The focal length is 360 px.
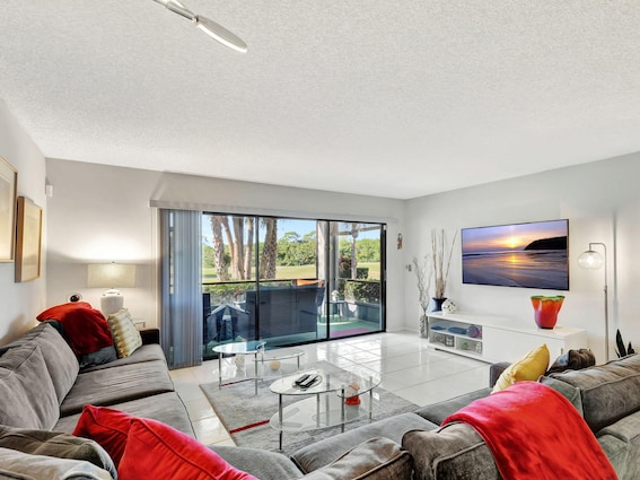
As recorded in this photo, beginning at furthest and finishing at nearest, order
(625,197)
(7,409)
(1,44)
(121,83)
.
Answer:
(625,197) > (121,83) > (1,44) > (7,409)

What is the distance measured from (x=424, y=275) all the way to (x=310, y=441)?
4.03 meters

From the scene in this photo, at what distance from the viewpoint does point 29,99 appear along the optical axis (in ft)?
8.28

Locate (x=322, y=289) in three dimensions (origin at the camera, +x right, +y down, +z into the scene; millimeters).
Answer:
(43, 810, 5791)

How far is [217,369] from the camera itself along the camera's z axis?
4305 millimetres

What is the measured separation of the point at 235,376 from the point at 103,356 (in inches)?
53.4

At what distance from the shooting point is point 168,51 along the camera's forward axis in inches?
74.8

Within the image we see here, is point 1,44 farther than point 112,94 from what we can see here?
No

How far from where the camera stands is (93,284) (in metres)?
3.82

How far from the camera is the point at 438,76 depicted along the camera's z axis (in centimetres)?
208

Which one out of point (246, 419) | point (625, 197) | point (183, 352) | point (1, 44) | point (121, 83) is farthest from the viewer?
point (183, 352)

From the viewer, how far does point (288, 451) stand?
2501 millimetres

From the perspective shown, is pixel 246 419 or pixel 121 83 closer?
pixel 121 83

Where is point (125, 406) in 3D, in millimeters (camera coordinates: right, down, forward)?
(-1205, 1033, 2260)

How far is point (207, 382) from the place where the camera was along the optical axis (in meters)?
3.89

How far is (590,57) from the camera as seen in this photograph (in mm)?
1837

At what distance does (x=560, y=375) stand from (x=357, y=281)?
4781 mm

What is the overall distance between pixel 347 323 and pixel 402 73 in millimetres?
4733

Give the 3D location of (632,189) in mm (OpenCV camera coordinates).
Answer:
(3249, -527, 3561)

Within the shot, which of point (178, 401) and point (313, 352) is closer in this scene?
point (178, 401)

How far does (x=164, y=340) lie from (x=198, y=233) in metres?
1.37

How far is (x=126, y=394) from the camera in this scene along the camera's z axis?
2400 millimetres

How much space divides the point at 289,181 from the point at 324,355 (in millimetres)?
2452
